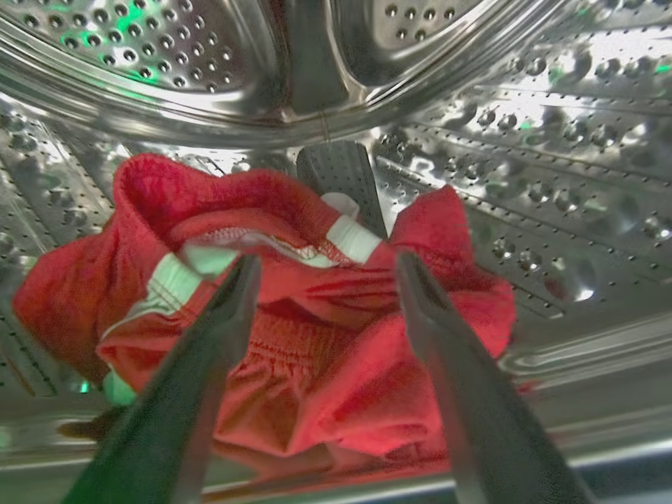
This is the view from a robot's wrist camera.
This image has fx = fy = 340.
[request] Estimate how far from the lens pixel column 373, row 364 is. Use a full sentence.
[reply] Pixel column 373, row 364 appears at a camera distance of 12.8cm.
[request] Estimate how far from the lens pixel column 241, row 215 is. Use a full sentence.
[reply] Pixel column 241, row 215 appears at a camera distance of 16.1cm.
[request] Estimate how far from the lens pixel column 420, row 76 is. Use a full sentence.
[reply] Pixel column 420, row 76 appears at a camera distance of 31.6cm.
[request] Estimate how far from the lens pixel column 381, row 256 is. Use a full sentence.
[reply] Pixel column 381, row 256 appears at a camera distance of 15.0cm.
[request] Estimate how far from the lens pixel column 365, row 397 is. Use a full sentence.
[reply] Pixel column 365, row 397 appears at a camera distance of 12.6cm.
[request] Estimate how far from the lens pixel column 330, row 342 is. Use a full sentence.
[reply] Pixel column 330, row 342 appears at a camera distance of 14.0cm.
